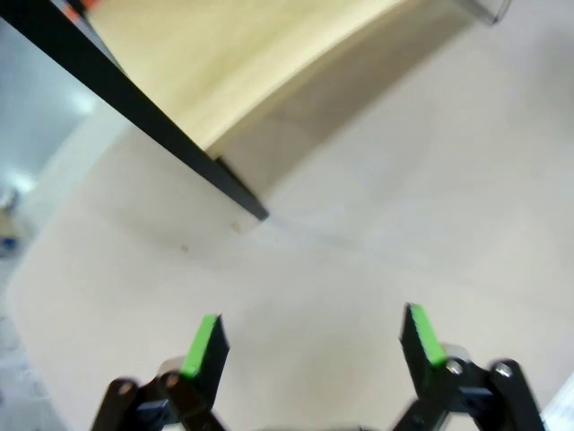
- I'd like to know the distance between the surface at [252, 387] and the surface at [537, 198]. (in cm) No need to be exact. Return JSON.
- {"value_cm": 38}
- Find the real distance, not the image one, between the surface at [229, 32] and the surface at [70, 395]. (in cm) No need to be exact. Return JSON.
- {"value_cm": 45}
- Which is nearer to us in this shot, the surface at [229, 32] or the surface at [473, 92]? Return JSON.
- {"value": "surface at [229, 32]"}
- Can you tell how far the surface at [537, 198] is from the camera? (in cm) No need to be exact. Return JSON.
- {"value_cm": 30}
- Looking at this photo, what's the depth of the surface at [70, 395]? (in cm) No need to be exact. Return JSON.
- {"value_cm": 32}
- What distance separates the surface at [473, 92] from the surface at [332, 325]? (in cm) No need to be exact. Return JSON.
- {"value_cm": 31}
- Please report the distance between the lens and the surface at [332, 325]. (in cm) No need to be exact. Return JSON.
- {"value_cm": 30}
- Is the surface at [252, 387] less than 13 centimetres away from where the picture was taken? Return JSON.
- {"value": false}
